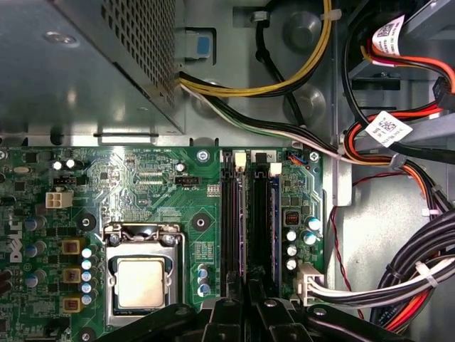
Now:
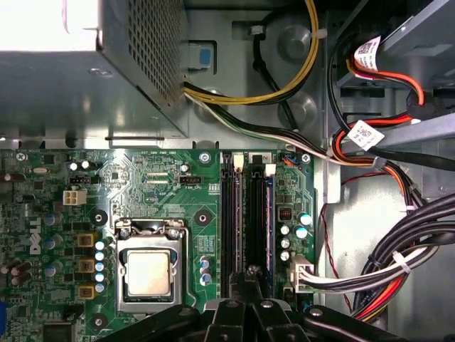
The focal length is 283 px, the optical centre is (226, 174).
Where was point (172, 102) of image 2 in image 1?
[165, 92]
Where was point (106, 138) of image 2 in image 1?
[94, 135]
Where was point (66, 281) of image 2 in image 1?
[50, 292]
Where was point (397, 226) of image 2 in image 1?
[420, 233]
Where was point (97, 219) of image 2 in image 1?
[85, 223]
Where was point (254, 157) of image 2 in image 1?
[257, 155]
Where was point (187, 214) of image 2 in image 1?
[183, 218]
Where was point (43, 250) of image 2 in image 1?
[25, 258]
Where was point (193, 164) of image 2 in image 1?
[189, 163]
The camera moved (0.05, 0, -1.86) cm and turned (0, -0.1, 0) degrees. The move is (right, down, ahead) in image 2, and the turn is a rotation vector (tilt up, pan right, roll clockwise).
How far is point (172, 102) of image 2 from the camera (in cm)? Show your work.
Same point in image 1: (165, 92)
Lens distortion: small
Corrected for the turn = (165, 92) rotated by (0, 0.1, 0) degrees = (166, 92)
Shift in y = 92 - 102 = -10 px
Pixels from centre = 92 - 174 = -82 px
Depth = (focal length × move down - pixels from centre × move ahead) / shift = (283 × 0 - (-82) × (-1.86)) / (-10) = (0 - 152.52) / (-10) = -152.52 / (-10) = 15.3 cm
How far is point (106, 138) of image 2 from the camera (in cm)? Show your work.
Same point in image 1: (94, 135)
Lens distortion: small
Corrected for the turn = (94, 135) rotated by (0, 0.1, 0) degrees = (95, 135)
Shift in x = 95 - 106 = -11 px
Pixels from centre = 95 - 226 = -131 px
Depth = (focal length × move right - pixels from centre × move ahead) / shift = (283 × 0.05 - (-131) × (-1.86)) / (-11) = (14.15 - 243.66) / (-11) = -229.51 / (-11) = 20.9 cm
